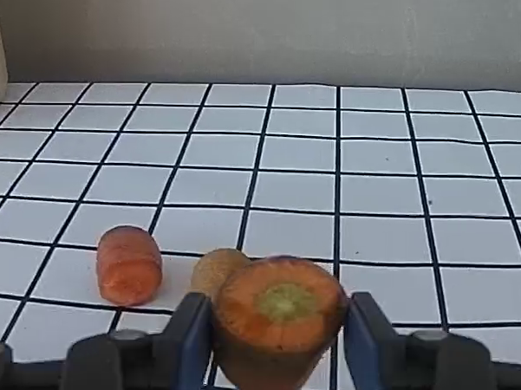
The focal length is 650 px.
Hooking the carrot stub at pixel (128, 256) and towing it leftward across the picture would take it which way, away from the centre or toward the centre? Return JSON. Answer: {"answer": "away from the centre"}
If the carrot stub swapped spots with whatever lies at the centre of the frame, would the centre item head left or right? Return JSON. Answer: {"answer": "left"}
